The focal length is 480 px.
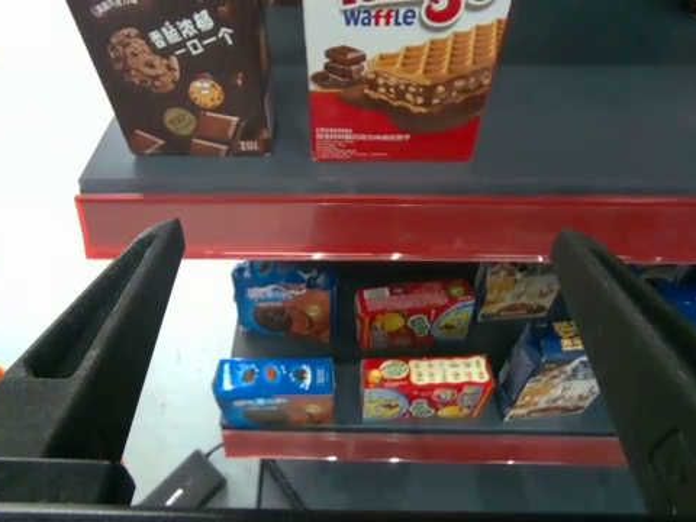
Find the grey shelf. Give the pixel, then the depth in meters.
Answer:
[619,131], 0.316 meters

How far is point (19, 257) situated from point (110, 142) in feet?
3.99

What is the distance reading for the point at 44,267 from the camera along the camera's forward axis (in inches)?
48.70

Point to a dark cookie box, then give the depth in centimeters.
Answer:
[168, 73], 24.1 centimeters

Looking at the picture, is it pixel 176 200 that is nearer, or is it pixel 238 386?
pixel 176 200

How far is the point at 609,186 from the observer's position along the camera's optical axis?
28.0cm

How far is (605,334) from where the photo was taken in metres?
0.10

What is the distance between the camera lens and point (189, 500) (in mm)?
886

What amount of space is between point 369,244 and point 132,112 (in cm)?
15.1

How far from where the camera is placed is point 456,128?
26.2 centimetres

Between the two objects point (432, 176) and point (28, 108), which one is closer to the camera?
point (432, 176)

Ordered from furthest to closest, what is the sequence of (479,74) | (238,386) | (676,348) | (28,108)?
(28,108) → (238,386) → (479,74) → (676,348)

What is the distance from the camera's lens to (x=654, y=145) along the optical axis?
0.31 metres

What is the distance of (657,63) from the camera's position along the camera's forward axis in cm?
37.6

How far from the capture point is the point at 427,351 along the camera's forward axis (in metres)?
0.62

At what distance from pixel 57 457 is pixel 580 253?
0.11 meters

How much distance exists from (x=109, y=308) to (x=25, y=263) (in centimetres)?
140.6

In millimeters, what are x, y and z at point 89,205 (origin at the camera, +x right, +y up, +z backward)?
(-150, 32, -272)

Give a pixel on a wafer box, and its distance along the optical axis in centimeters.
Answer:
(402, 73), 23.4 centimeters

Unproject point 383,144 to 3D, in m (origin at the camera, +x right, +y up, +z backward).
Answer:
(0.020, 0.065, -0.270)
